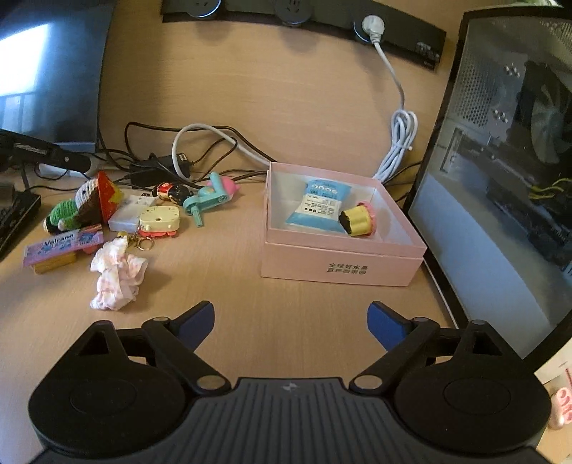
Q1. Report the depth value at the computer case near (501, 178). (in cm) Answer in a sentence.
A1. The distance from the camera to the computer case near (501, 178) comes out to 23.4 cm.

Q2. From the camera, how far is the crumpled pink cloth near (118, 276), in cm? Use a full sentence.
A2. The camera is separated from the crumpled pink cloth near (118, 276) by 22.0 cm.

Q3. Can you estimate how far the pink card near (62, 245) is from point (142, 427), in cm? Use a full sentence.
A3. Going straight from point (142, 427) to the pink card near (62, 245) covers 32.4 cm.

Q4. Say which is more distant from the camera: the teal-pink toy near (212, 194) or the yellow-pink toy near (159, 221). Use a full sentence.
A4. Of the two, the teal-pink toy near (212, 194) and the yellow-pink toy near (159, 221), the farther is the teal-pink toy.

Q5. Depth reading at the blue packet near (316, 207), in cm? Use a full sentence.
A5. Seen from the camera, the blue packet near (316, 207) lies at a depth of 38.2 cm.

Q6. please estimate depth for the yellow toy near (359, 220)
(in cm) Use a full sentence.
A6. The depth at the yellow toy near (359, 220) is 38.7 cm.

